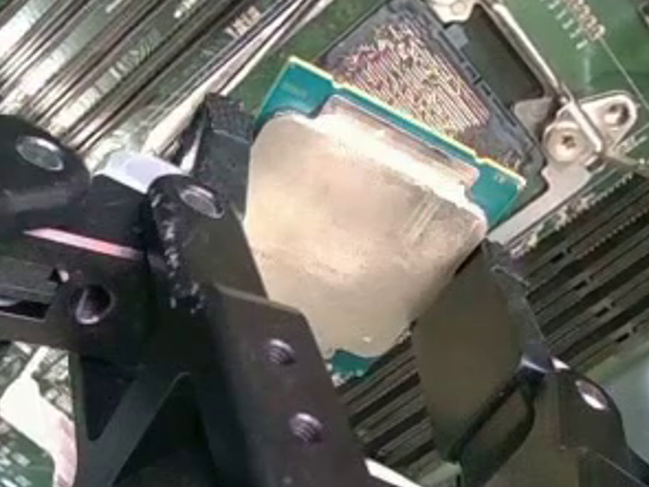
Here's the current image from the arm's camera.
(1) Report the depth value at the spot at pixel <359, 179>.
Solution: 15 cm
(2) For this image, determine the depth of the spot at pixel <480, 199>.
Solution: 15 cm
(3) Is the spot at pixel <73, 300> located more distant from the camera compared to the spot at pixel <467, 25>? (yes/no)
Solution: No
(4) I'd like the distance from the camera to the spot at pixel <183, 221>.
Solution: 11 cm
